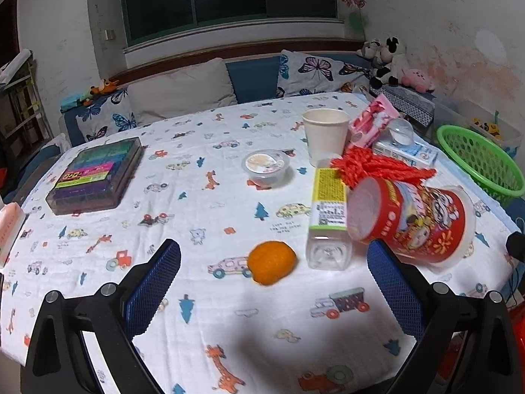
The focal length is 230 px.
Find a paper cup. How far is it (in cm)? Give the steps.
Location: (325, 126)
Opposite edges: (307, 139), (347, 132)
Size in pixels = sqrt((347 - 307)^2 + (139 - 132)^2) = 41 px
Real size ≈ 6.1 cm
Depth = focal length * real size / size in pixels = 230 * 6.1 / 41 = 34.2 cm
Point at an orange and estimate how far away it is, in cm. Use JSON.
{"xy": [271, 260], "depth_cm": 21.3}
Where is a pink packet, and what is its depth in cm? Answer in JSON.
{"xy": [371, 122], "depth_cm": 33.7}
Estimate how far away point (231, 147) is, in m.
0.454
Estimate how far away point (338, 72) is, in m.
1.256
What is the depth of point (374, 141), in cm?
34.3
